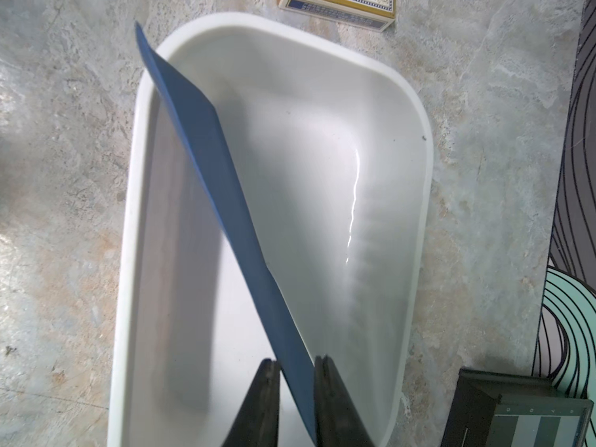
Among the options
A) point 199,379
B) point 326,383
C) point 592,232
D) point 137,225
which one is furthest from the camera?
point 592,232

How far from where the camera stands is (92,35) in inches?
5.79

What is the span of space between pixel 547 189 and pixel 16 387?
512 mm

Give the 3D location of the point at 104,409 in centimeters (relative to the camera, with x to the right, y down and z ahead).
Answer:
(-13.1, 11.7, 17.8)

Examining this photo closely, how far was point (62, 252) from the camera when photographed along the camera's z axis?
0.513 ft

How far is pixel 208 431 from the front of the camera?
0.206m

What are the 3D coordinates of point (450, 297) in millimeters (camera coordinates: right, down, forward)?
(159, 72, 284)

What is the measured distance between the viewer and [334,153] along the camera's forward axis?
0.693 feet

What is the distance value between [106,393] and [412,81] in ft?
1.055

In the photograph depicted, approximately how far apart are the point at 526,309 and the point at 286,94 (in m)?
0.373

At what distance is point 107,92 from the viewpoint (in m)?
0.153

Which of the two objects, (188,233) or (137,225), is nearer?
(137,225)

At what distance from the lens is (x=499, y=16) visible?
0.263 metres

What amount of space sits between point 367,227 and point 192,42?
0.173m

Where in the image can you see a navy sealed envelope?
(217, 170)

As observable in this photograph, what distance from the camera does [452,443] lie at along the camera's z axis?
28.8cm

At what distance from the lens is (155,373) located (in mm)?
185

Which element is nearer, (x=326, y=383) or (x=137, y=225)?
(x=326, y=383)
